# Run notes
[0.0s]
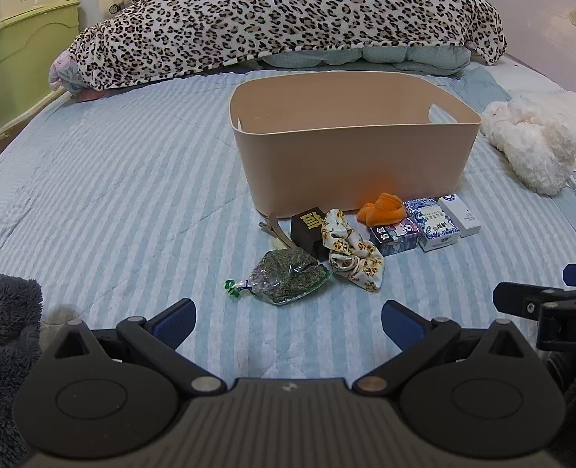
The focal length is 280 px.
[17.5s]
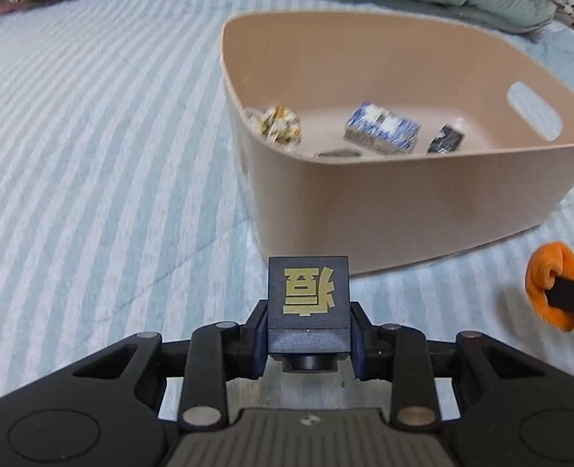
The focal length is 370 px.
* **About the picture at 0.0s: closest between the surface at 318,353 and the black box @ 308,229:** The surface at 318,353
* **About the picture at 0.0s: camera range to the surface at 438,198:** 331 mm
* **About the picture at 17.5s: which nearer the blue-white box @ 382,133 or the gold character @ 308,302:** The gold character
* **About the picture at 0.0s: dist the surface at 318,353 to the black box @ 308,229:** 115 mm
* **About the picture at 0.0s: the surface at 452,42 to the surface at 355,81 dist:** 506 mm
